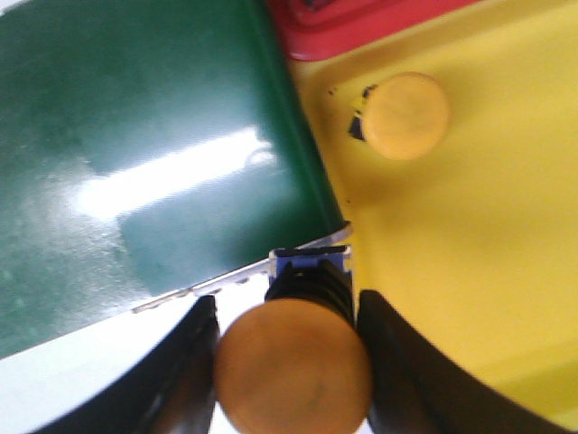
Q: How wide is the yellow button seen at (406, 113), for grasping purposes (cm)? Number only.
A: 3.7
Q: Nearer to camera: the yellow button seen at (406, 113), or the yellow tray?
A: yellow button
Q: Not the pixel distance, the real one: how far is the yellow tray seen at (466, 228) from the yellow button seen at (406, 113) (cm)? Number only.
A: 11.3
